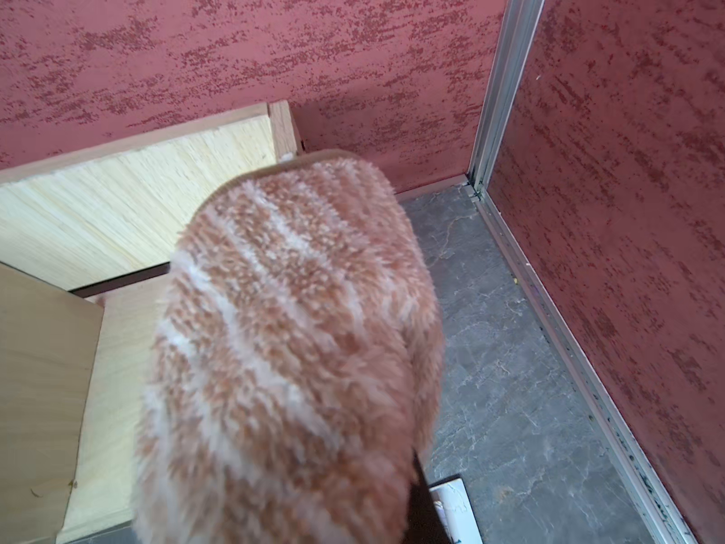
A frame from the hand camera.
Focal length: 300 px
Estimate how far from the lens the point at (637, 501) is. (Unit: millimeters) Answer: The point at (637, 501) sits about 370 mm away.
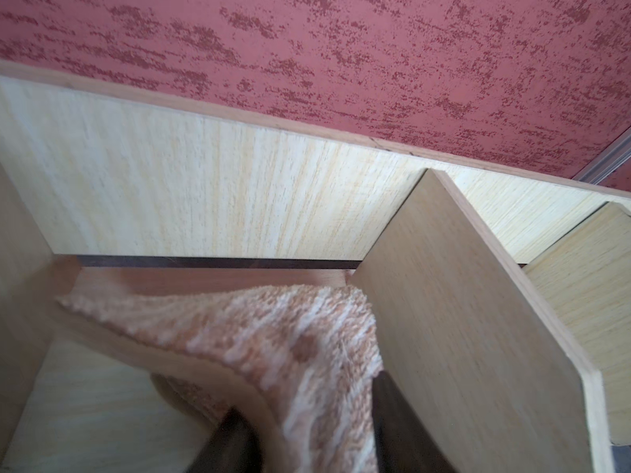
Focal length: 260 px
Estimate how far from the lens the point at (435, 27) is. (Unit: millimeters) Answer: The point at (435, 27) sits about 319 mm away.
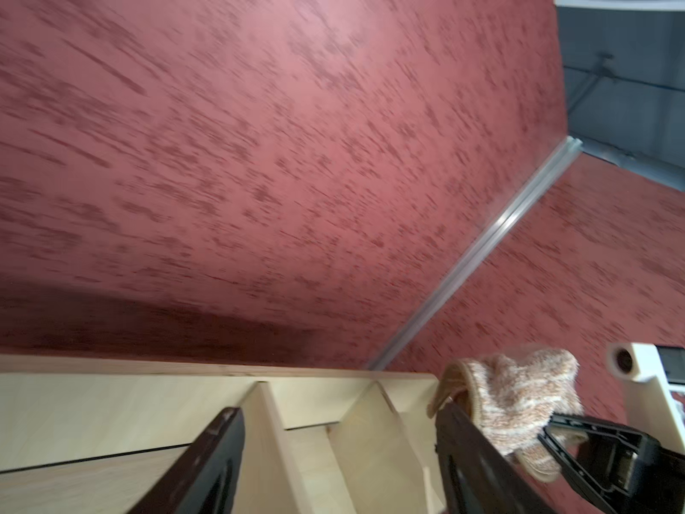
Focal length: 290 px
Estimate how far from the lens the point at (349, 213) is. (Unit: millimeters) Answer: The point at (349, 213) sits about 534 mm away.
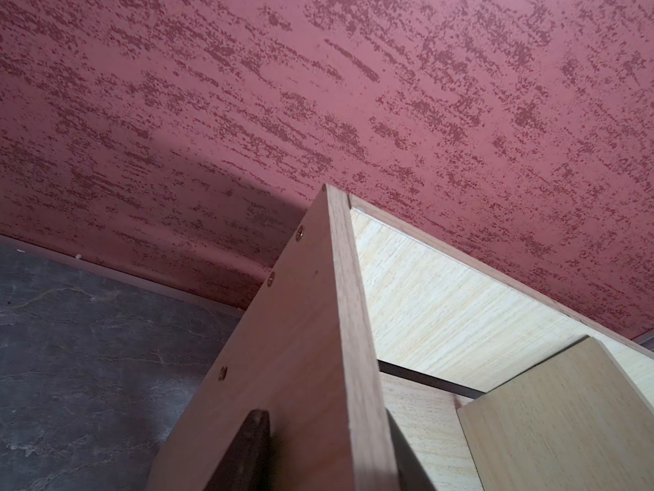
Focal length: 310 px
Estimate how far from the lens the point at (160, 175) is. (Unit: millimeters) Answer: The point at (160, 175) sits about 378 mm away.
